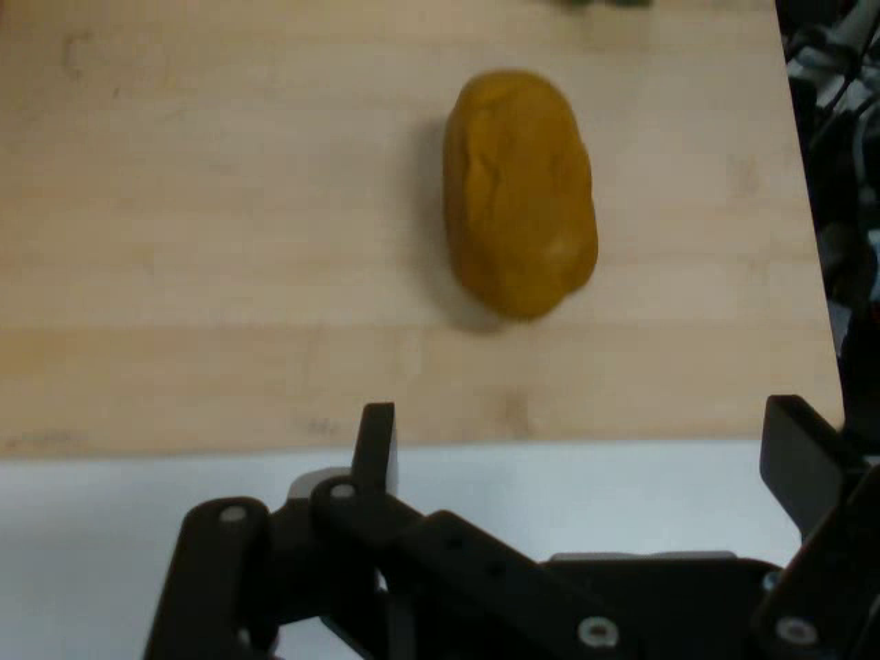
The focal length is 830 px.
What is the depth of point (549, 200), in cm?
27.6
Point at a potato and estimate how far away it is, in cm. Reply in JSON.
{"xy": [521, 193], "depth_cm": 27.6}
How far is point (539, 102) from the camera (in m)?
0.288
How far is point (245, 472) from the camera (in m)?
0.294
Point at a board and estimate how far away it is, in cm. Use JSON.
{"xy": [205, 248], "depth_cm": 31.4}
